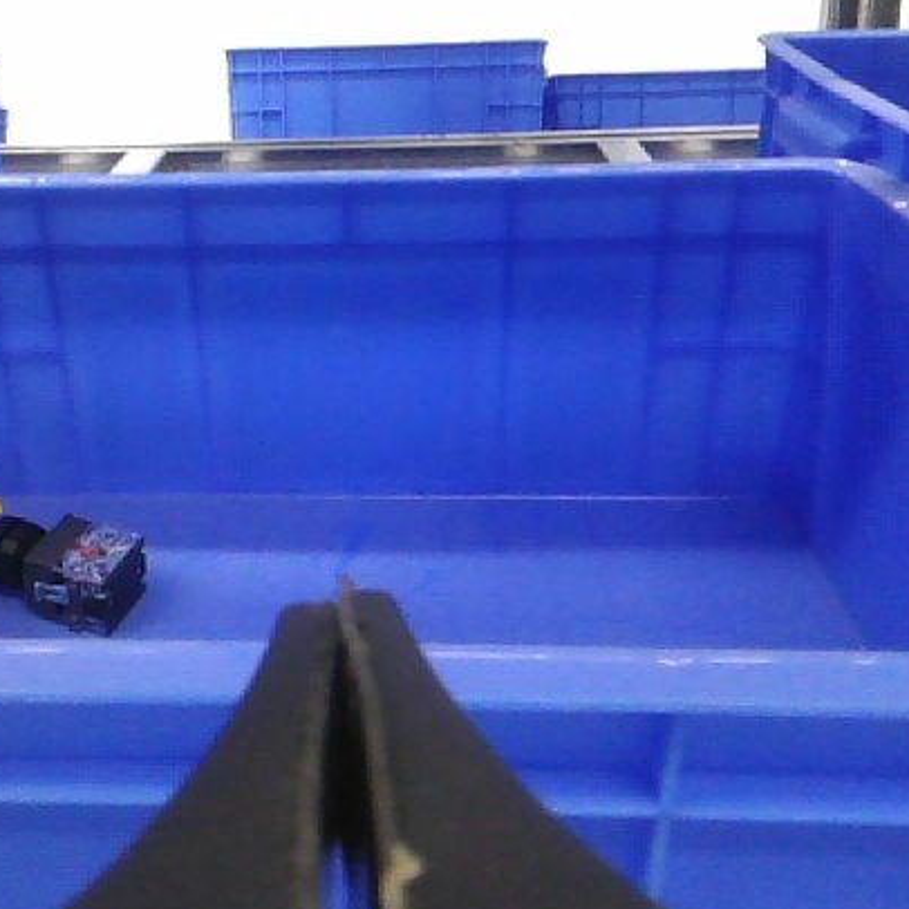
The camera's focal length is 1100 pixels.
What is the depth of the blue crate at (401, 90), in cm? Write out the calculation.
Actual span ≈ 42.2 cm
Opposite edges: (232, 95), (543, 85)
Span in pixels = √((543 − 232)² + (95 − 85)²) = 311 px
Depth = focal length × actual span ÷ span in pixels = 1100 × 42.2 ÷ 311 = 149.3 cm
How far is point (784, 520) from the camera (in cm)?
50.1
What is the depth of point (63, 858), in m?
0.217
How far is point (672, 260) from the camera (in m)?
0.474
